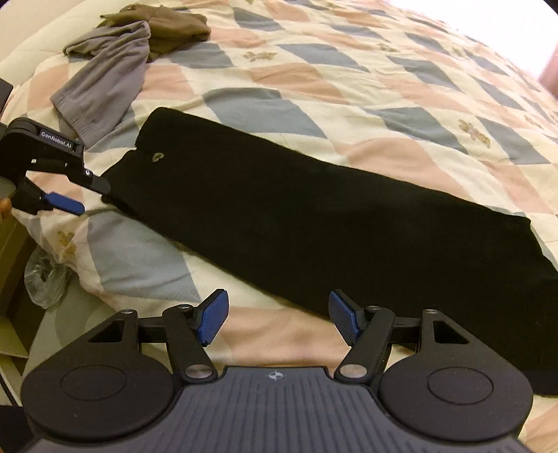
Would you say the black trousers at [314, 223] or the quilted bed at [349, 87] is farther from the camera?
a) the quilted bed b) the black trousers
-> a
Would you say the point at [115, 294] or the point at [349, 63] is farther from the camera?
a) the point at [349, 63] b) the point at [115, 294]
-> a
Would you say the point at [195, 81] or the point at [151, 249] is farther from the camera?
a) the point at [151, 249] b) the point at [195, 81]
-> b
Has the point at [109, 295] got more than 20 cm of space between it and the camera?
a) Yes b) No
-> a
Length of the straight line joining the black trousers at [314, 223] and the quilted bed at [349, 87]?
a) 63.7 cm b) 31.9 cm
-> b
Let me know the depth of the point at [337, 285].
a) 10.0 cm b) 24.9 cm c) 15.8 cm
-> b
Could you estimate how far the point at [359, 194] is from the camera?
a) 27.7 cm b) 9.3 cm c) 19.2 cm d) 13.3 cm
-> a
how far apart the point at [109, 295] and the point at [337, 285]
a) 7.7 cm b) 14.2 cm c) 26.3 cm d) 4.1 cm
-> c
